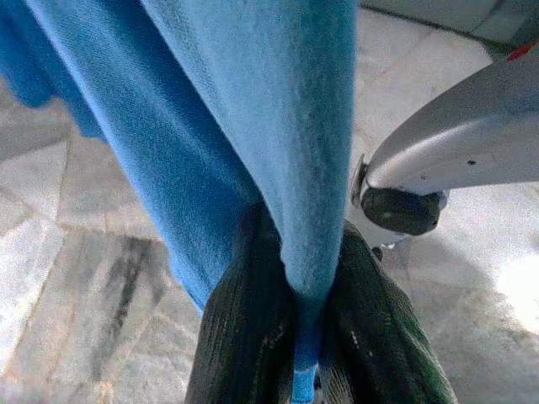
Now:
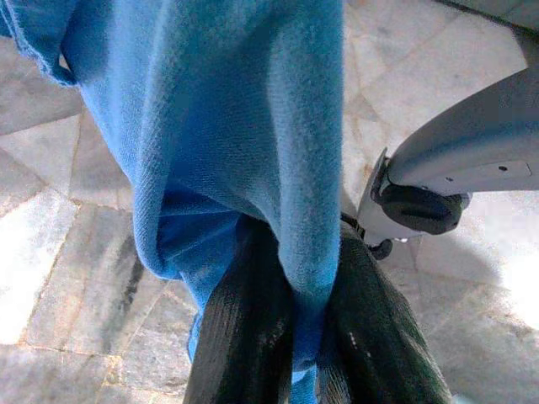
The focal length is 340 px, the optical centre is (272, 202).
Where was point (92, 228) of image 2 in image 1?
[80, 252]
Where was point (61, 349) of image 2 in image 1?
[48, 380]
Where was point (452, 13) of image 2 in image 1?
[424, 30]
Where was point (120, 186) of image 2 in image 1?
[108, 209]
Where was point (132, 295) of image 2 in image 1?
[123, 318]
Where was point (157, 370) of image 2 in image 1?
[150, 396]
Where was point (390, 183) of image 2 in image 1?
[369, 186]
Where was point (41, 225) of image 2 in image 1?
[28, 252]
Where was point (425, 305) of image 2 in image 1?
[420, 314]
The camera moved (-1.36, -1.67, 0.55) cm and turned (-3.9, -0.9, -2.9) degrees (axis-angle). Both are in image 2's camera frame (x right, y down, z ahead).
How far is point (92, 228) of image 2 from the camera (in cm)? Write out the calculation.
Same point in image 1: (80, 252)
Lens distortion: small
Corrected for the turn = (80, 252) rotated by (3.9, 0.9, 2.9) degrees = (87, 219)
Shift in y = 219 - 228 = -9 px, too small to triangulate
Estimated depth: about 65.1 cm
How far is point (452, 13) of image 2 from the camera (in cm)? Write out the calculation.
Same point in image 1: (424, 30)
Lens distortion: small
Corrected for the turn = (424, 30) rotated by (3.9, 0.9, 2.9) degrees = (446, 7)
Shift in x = 446 - 452 = -6 px, too small to triangulate
Estimated depth: about 90.4 cm
